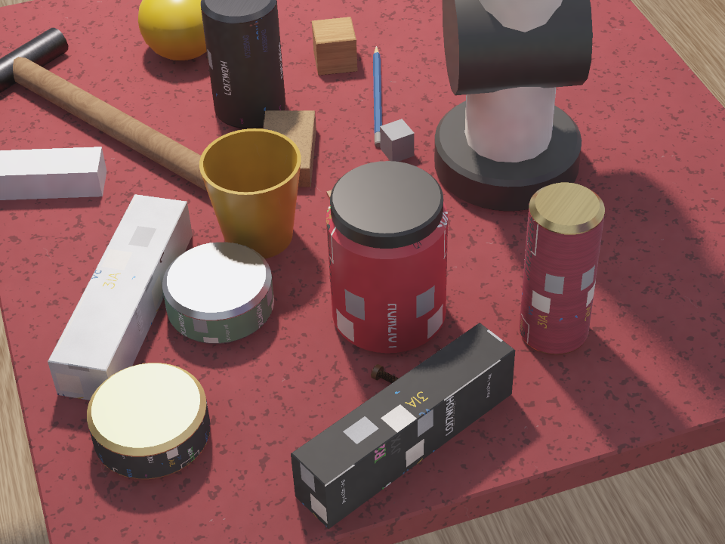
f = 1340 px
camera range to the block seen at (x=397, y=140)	116.9 cm
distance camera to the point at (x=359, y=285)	97.4 cm
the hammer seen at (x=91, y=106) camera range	121.4 cm
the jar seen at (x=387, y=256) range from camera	94.8 cm
